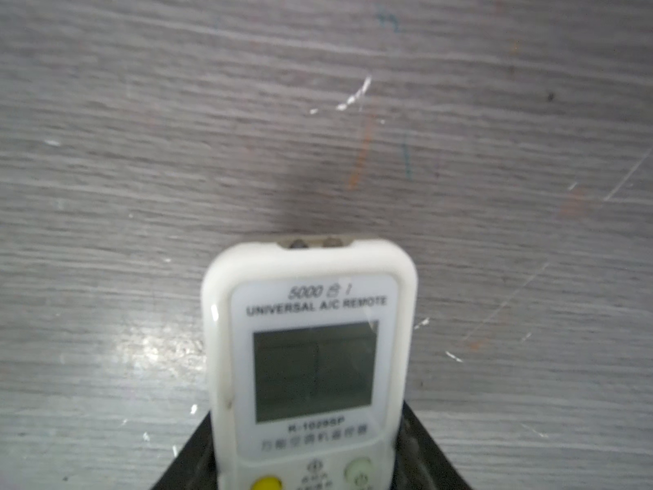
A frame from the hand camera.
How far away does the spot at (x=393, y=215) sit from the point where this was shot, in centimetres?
Roughly 8.9 centimetres from the viewpoint.
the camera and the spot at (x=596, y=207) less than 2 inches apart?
No.
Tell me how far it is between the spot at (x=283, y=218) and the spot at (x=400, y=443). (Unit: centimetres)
The distance is about 6.7 centimetres.
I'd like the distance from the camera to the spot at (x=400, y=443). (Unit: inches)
I'd say 2.9 inches.
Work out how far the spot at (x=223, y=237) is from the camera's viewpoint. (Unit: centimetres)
8.5 centimetres from the camera.
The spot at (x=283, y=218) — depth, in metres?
I'd say 0.086 metres.
